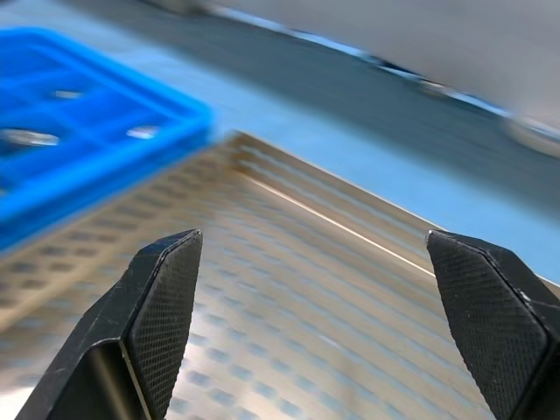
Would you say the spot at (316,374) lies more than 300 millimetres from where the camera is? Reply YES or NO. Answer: NO
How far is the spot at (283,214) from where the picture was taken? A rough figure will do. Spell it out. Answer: two hundred seventy-seven millimetres
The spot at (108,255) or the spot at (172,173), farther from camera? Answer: the spot at (172,173)
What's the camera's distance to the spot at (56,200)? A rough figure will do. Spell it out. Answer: one hundred seventy-nine millimetres
